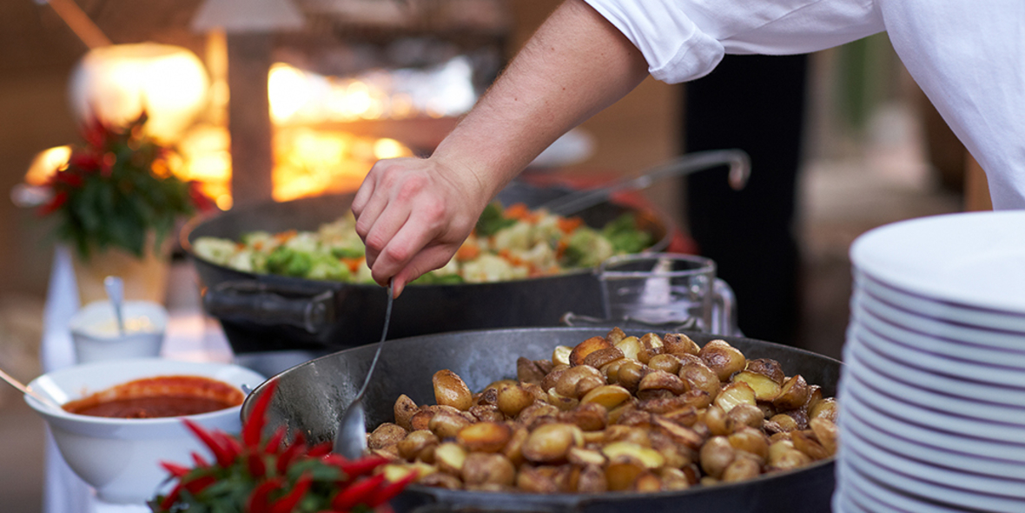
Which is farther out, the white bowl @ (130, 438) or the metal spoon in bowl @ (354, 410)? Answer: The white bowl
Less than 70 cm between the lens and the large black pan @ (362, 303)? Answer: No
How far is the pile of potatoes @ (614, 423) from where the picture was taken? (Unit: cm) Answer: Roughly 102.5 cm
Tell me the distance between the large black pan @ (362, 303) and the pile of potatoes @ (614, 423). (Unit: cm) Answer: Roughly 43.9 cm
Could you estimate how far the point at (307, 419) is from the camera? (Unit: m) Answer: Roughly 1.115 m
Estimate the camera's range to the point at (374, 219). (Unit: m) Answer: Roughly 1.159 m
